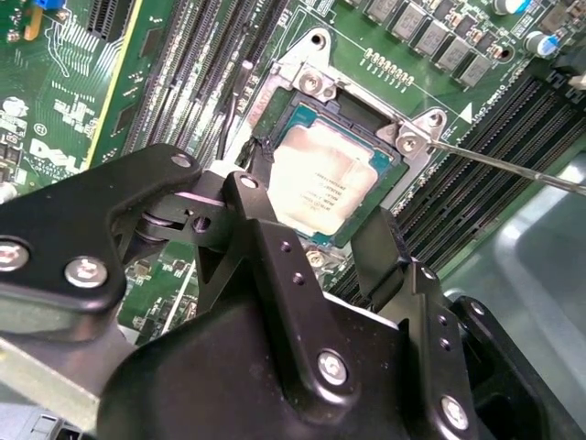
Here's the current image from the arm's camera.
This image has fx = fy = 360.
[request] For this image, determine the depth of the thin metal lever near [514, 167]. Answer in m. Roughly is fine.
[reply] 0.11 m
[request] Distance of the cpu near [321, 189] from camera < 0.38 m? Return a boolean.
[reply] True
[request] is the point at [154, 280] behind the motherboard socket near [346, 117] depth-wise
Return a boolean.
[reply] True
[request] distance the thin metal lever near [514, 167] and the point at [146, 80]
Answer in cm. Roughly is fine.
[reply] 13 cm
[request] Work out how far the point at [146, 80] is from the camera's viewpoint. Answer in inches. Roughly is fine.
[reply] 5 in
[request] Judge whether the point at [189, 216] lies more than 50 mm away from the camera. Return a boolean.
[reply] True
